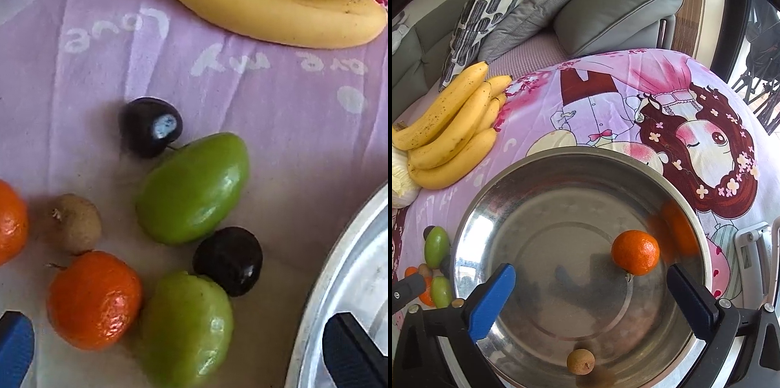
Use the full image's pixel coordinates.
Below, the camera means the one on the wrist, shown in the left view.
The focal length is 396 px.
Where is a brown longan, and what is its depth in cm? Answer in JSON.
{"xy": [74, 223], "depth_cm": 15.6}
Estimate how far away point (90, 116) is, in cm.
17.9
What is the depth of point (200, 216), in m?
0.159
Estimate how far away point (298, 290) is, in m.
0.182
